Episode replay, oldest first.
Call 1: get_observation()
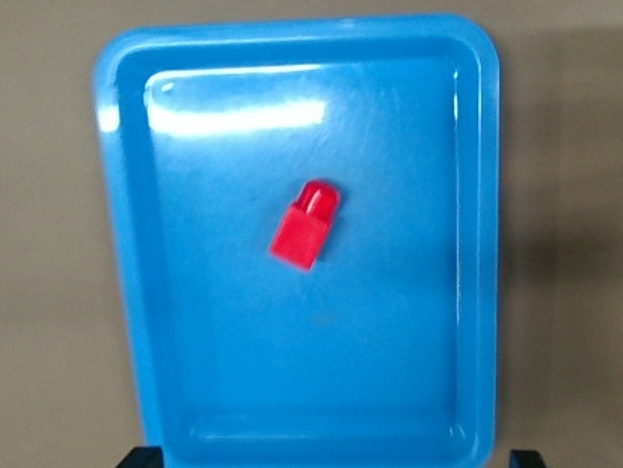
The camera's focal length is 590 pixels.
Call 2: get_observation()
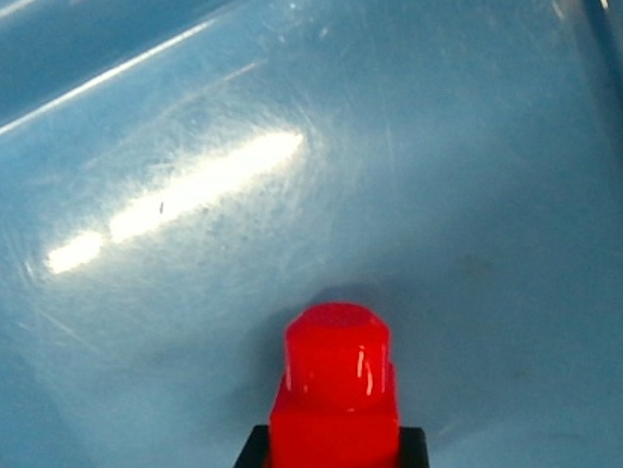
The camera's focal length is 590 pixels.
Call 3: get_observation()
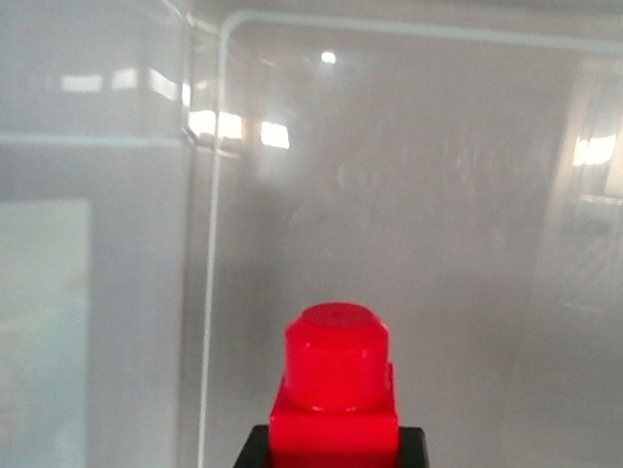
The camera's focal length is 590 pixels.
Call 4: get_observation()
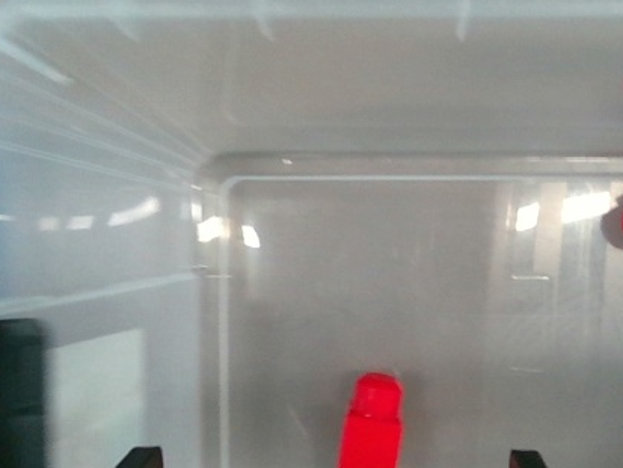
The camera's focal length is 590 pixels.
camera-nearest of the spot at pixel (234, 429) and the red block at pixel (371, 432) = red block at pixel (371, 432)
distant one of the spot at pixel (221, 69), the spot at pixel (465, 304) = spot at pixel (465, 304)
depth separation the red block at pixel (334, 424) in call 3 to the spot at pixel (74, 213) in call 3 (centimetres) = 15.5
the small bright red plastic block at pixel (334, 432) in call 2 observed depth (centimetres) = 13.4
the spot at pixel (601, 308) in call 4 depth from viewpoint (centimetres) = 32.2
